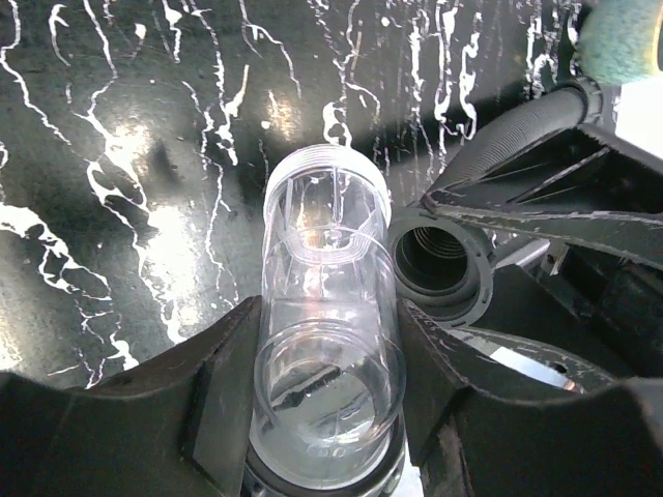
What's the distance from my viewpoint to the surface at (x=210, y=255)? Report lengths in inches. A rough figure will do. The camera is 11 inches from the surface at (x=210, y=255).
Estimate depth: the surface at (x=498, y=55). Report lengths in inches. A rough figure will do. That's 17 inches.
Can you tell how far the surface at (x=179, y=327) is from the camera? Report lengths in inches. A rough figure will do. Roughly 11 inches from the viewpoint.
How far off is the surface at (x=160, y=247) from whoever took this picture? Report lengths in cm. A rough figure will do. Estimated at 26 centimetres.
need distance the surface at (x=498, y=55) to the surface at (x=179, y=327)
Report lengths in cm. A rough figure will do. Best guess: 41 centimetres.
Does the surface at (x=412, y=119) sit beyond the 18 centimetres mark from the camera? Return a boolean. true
